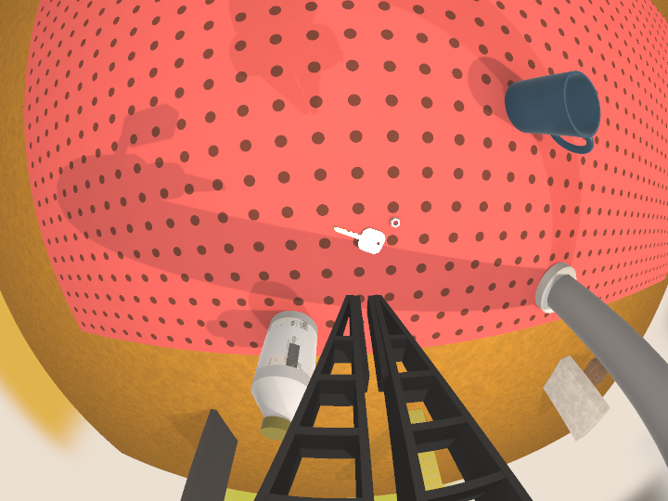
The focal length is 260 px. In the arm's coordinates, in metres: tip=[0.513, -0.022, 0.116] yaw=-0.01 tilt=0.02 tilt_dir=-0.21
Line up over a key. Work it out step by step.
Key: at (366, 238)
Spot straight below the gripper: (343, 198)
Offset right in the image: about 0.027 m
Offset up in the image: about -0.046 m
Image right, in the arm's axes = (cos(yaw), sin(yaw)) = (cos(-0.01), sin(-0.01)) = (1.000, -0.010)
Image up, in the arm's axes = (-sin(yaw), cos(yaw)) = (0.010, 1.000)
Move = offset right * image right + offset up * image up = 0.027 * (1.000, -0.010) + (-0.046) * (0.010, 1.000) = (0.027, -0.046) m
Goal = tip + move = (0.513, -0.022) + (0.027, -0.046) = (0.540, -0.068) m
Distance to move = sqrt(0.027^2 + (-0.046)^2) = 0.053 m
Already lined up (within 0.02 m)? 0.053 >= 0.02, so no
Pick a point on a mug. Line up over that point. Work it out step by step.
Mug: at (550, 109)
Spot straight below the gripper: (343, 198)
Offset right in the image: about 0.198 m
Offset up in the image: about 0.117 m
Image right, in the arm's axes = (cos(yaw), sin(yaw)) = (cos(-0.01), sin(-0.01)) = (1.000, -0.010)
Image up, in the arm's axes = (-sin(yaw), cos(yaw)) = (0.010, 1.000)
Move = offset right * image right + offset up * image up = 0.198 * (1.000, -0.010) + 0.117 * (0.010, 1.000) = (0.199, 0.115) m
Goal = tip + move = (0.513, -0.022) + (0.199, 0.115) = (0.712, 0.093) m
Distance to move = sqrt(0.199^2 + 0.115^2) = 0.230 m
Already lined up (within 0.02 m)? 0.230 >= 0.02, so no
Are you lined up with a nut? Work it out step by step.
Nut: at (397, 224)
Spot straight below the gripper: (343, 198)
Offset right in the image: about 0.061 m
Offset up in the image: about -0.028 m
Image right, in the arm's axes = (cos(yaw), sin(yaw)) = (cos(-0.01), sin(-0.01)) = (1.000, -0.010)
Image up, in the arm's axes = (-sin(yaw), cos(yaw)) = (0.010, 1.000)
Move = offset right * image right + offset up * image up = 0.061 * (1.000, -0.010) + (-0.028) * (0.010, 1.000) = (0.061, -0.029) m
Goal = tip + move = (0.513, -0.022) + (0.061, -0.029) = (0.574, -0.051) m
Distance to move = sqrt(0.061^2 + (-0.029)^2) = 0.068 m
Lined up (within 0.02 m)? 0.068 >= 0.02, so no
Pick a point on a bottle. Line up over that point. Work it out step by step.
Bottle: at (284, 370)
Spot straight below the gripper: (343, 198)
Offset right in the image: about -0.062 m
Offset up in the image: about -0.149 m
Image right, in the arm's axes = (cos(yaw), sin(yaw)) = (cos(-0.01), sin(-0.01)) = (1.000, -0.010)
Image up, in the arm's axes = (-sin(yaw), cos(yaw)) = (0.010, 1.000)
Move = offset right * image right + offset up * image up = -0.062 * (1.000, -0.010) + (-0.149) * (0.010, 1.000) = (-0.063, -0.148) m
Goal = tip + move = (0.513, -0.022) + (-0.063, -0.148) = (0.450, -0.170) m
Distance to move = sqrt((-0.063)^2 + (-0.148)^2) = 0.161 m
Already lined up (within 0.02 m)? 0.161 >= 0.02, so no
